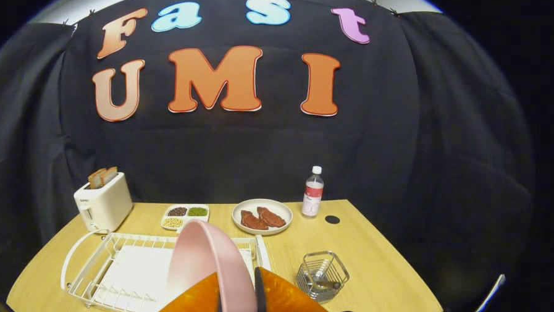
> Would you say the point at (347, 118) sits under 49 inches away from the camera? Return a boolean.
True
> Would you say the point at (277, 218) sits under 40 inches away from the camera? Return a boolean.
True
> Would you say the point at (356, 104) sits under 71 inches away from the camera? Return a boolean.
True
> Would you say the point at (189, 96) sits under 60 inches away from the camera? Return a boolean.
True
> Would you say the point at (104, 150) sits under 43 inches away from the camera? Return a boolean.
True
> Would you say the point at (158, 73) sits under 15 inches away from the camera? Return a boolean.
False
